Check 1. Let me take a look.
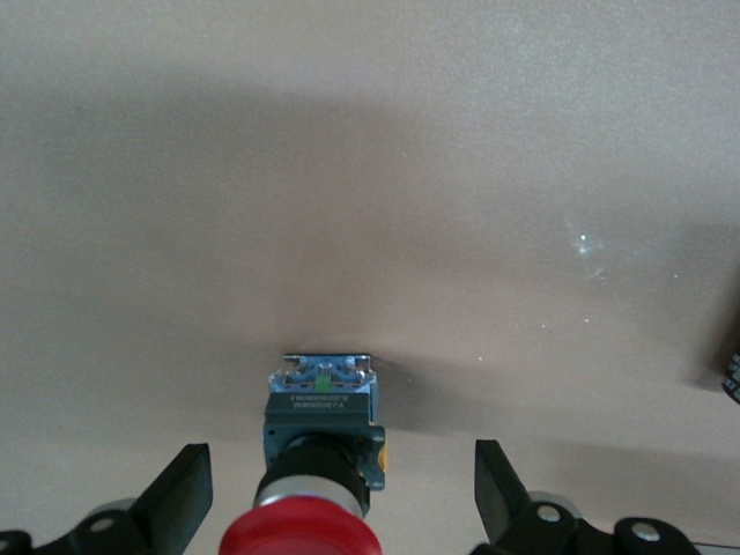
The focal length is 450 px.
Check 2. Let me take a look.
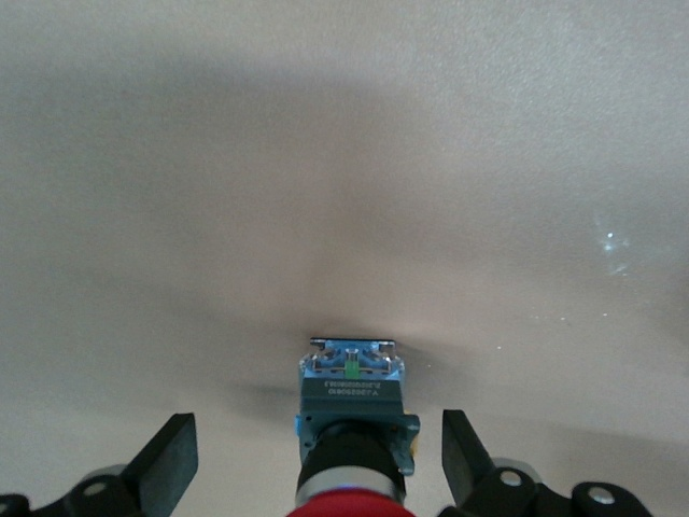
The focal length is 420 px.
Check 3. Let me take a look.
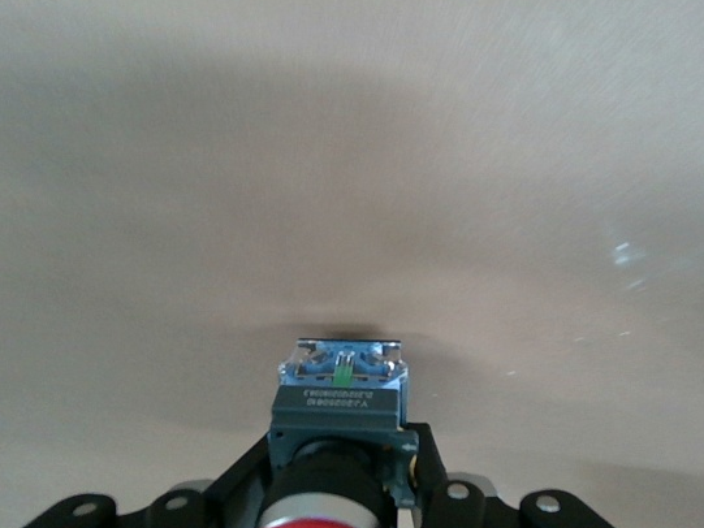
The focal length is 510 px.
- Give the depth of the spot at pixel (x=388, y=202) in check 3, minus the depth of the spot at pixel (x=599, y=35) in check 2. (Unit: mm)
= 35
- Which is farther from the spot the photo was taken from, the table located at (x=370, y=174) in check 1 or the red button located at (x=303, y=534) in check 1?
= table
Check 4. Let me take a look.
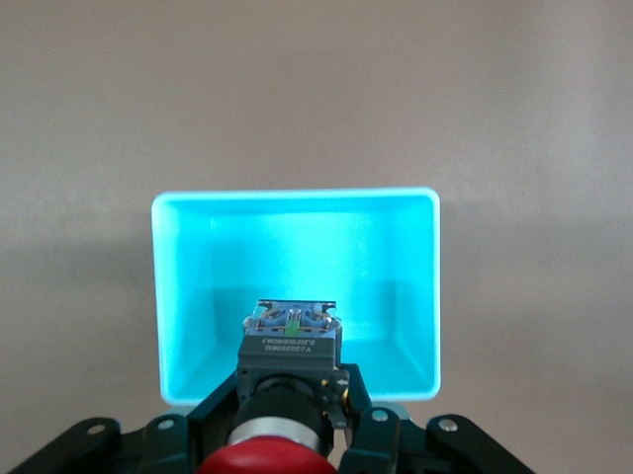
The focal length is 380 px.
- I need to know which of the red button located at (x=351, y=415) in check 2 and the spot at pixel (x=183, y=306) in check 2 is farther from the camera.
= spot at pixel (x=183, y=306) in check 2
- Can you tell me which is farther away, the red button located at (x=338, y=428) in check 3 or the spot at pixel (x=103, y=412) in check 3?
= spot at pixel (x=103, y=412) in check 3
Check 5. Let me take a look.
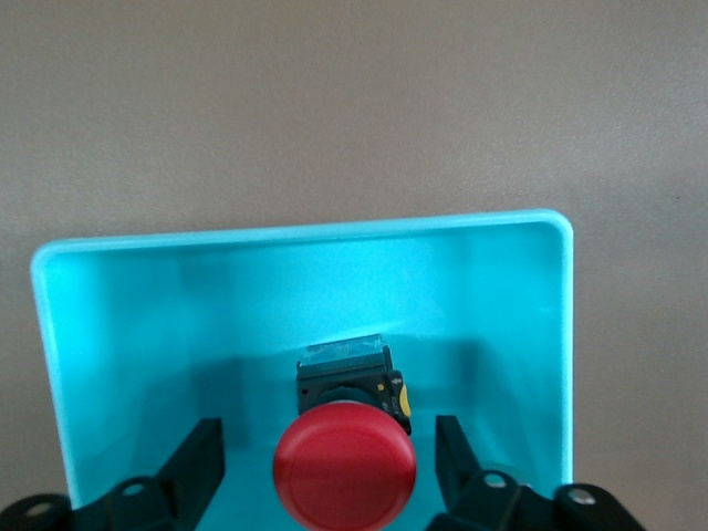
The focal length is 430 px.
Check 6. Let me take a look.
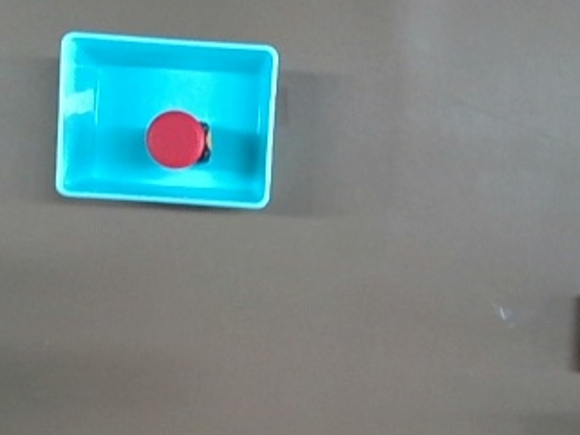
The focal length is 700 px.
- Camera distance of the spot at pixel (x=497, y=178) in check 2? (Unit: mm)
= 136
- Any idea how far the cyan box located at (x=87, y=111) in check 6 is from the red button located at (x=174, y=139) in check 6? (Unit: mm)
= 91
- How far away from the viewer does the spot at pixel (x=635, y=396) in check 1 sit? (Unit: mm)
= 175
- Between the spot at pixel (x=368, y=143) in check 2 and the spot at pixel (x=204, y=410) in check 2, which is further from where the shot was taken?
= spot at pixel (x=204, y=410) in check 2
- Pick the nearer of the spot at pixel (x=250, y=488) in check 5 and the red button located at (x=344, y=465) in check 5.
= red button located at (x=344, y=465) in check 5
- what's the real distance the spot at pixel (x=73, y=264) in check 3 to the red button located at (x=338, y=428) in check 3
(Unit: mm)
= 103
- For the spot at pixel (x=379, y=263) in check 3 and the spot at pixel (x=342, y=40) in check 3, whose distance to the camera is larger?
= spot at pixel (x=379, y=263) in check 3
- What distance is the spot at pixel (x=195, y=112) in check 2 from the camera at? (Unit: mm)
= 129
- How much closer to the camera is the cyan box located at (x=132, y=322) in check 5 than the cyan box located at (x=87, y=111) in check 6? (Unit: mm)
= 362
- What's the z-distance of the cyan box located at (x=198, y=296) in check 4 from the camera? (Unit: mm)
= 236
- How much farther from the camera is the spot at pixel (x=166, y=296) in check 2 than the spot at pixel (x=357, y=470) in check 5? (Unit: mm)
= 40
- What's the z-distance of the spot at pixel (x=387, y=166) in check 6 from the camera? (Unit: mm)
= 548
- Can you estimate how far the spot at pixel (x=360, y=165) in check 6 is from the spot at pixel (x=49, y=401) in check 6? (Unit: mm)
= 308
